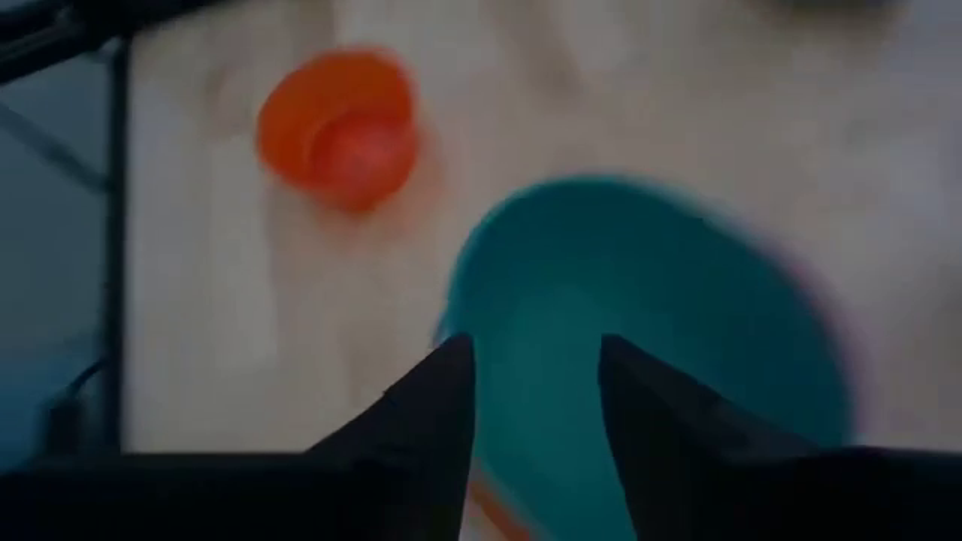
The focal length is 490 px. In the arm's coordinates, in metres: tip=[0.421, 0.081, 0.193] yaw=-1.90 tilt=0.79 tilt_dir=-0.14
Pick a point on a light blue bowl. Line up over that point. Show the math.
Light blue bowl: at (592, 260)
Where the gripper would land: (566, 437)
Gap right in the image ≈ 0.019 m
Gap up in the image ≈ 0.061 m
Image right, in the arm's axes = (cos(yaw), sin(yaw)) = (cos(-1.90), sin(-1.90)) = (-0.323, -0.946)
Image up, in the arm's axes = (-sin(yaw), cos(yaw)) = (0.946, -0.323)
Move = gap right × image right + gap up × image up = 0.019 × (-0.323, -0.946) + 0.061 × (0.946, -0.323) = (0.052, -0.038) m
New position = tip + move = (0.421, 0.081) + (0.052, -0.038) = (0.473, 0.043) m
Distance to move = √(0.052² + (-0.038)²) = 0.064 m
Already lined up (within 0.02 m)? 0.064 ≥ 0.02, so no
